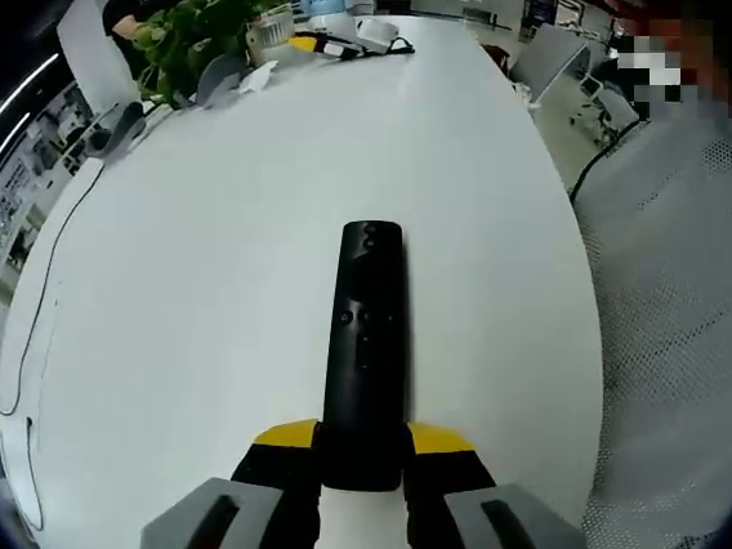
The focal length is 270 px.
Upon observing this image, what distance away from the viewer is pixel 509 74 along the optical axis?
2.557 feet

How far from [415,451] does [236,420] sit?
107 millimetres

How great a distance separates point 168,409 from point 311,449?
4.99 inches

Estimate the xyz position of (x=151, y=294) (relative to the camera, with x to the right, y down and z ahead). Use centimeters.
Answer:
(-17.5, 1.4, 17.1)

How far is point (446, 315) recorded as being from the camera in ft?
0.486

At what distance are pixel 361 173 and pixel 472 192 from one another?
3.51 inches

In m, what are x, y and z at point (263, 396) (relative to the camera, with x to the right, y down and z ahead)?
(-0.057, 0.067, 0.132)

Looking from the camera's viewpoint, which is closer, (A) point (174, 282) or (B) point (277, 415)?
(B) point (277, 415)

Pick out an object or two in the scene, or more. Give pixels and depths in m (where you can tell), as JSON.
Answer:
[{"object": "potted green plant", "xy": [196, 27]}, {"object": "white table", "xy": [222, 279], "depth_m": 0.171}, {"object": "long black remote control", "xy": [365, 343], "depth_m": 0.120}, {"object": "white mesh garment", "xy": [678, 291]}]

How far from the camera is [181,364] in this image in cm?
14.3

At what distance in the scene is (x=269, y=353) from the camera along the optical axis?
0.473 feet

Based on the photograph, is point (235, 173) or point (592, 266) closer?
point (592, 266)

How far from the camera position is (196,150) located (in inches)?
10.72

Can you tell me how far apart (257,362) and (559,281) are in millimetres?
202

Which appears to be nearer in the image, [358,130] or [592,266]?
[592,266]

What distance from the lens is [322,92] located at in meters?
0.308

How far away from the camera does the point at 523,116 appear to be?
265 mm

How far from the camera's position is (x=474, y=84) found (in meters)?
0.314
